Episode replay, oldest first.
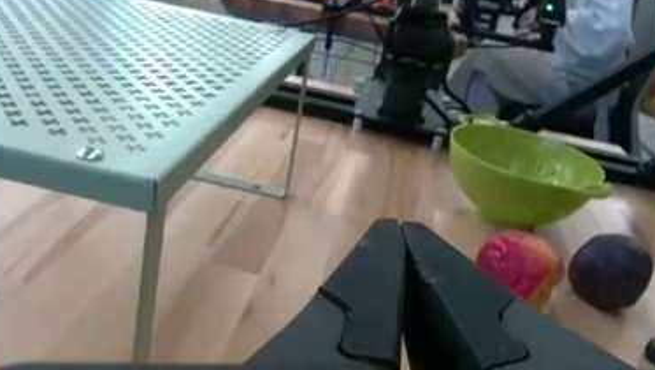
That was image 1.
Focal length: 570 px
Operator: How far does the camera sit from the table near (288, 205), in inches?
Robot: ~21 inches.
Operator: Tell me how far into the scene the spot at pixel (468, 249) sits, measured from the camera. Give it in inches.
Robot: ~20 inches.
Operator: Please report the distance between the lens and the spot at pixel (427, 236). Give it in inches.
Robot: ~4 inches.
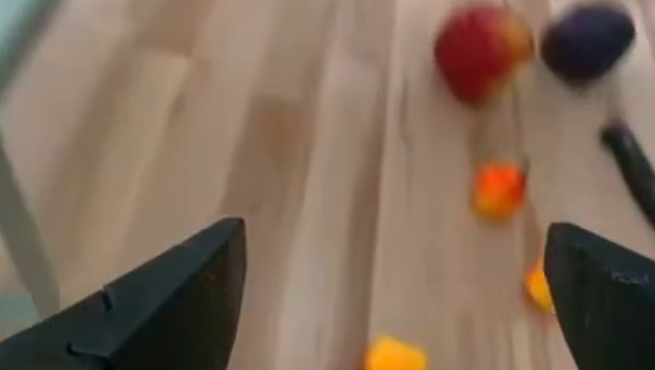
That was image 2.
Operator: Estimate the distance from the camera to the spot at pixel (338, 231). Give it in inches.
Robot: ~13 inches.
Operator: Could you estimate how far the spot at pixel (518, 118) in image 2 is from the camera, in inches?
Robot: ~15 inches.
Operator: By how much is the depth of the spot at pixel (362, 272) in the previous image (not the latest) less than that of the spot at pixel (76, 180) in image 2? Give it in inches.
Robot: 9 inches.
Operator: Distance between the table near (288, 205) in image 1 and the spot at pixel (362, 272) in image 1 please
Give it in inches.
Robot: ~18 inches.
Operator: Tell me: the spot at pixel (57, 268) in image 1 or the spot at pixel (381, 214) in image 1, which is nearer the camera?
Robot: The spot at pixel (57, 268) in image 1.
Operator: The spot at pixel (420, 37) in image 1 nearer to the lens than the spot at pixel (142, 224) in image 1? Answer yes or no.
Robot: No.
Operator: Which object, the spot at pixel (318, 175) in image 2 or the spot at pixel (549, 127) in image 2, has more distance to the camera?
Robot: The spot at pixel (549, 127) in image 2.
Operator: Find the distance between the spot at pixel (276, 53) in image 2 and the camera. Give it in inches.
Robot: ~15 inches.
